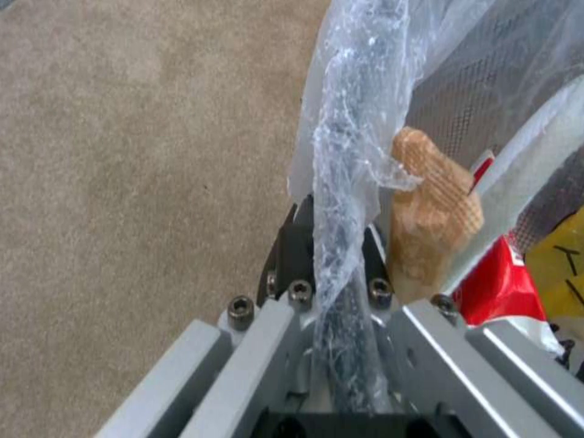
Question: Where along the depth axis is pixel (236, 148), counting from the camera?
Answer: 478 mm

Question: Which is the more faraway one, pixel (267, 29) or pixel (169, 177)?
Answer: pixel (267, 29)

Question: I need to know: is pixel (282, 348) nearer the camera than pixel (113, 113) is? Return a boolean.
Answer: true

